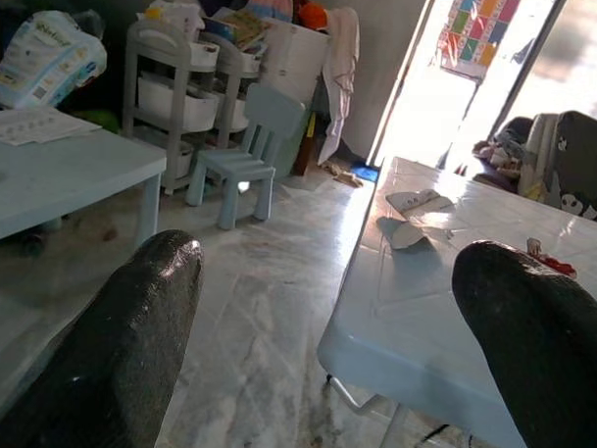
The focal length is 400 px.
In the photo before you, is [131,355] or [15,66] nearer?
[131,355]

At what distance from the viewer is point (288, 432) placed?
1022 millimetres

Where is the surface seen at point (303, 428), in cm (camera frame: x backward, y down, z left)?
(-104.2, 53.4, -1.2)

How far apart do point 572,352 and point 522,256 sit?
0.081ft

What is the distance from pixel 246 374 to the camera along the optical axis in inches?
44.84

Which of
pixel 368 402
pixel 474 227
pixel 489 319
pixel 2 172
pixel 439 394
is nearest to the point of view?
pixel 489 319

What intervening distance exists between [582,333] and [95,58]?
1.68 m

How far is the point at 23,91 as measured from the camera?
4.235 feet

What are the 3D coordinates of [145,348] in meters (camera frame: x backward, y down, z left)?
(-0.067, 0.021, 0.026)

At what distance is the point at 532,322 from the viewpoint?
0.244 feet

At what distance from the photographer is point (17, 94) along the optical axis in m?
1.29

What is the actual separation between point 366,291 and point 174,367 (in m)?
0.30

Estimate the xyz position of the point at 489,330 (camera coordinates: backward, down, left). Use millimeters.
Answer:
(-87, 24, -42)

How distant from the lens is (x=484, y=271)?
90 mm

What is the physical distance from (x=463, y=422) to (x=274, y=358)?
0.98 m

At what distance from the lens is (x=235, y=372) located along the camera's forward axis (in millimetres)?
1137

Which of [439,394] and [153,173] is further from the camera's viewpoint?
[153,173]

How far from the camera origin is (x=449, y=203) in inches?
20.56

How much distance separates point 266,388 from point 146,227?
62.9cm

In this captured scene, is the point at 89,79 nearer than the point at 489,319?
No

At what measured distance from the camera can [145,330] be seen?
68mm

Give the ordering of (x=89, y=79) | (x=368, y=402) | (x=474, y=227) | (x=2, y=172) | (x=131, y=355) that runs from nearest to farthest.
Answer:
(x=131, y=355) → (x=474, y=227) → (x=2, y=172) → (x=368, y=402) → (x=89, y=79)

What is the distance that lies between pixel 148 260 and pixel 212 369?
3.737 ft
